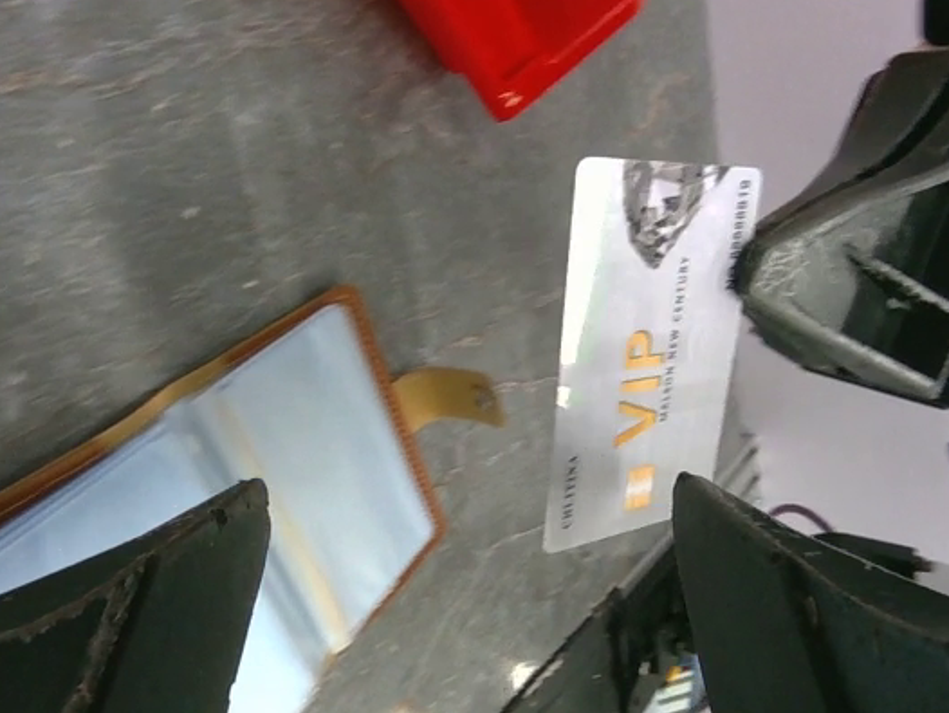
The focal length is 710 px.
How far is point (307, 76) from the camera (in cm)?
22.8
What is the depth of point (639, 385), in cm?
15.9
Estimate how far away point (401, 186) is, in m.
0.267
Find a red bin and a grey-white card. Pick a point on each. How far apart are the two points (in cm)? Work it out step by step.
Red bin: pixel (513, 31), depth ≈ 25.5 cm
Grey-white card: pixel (661, 230), depth ≈ 14.9 cm
Difference across the image ≈ 10.3 cm
Depth difference = 25.5 - 14.9 = 10.6 cm
Distance = √(difference across the image² + depth difference²) = √(10.3² + 10.6²) = 14.8 cm
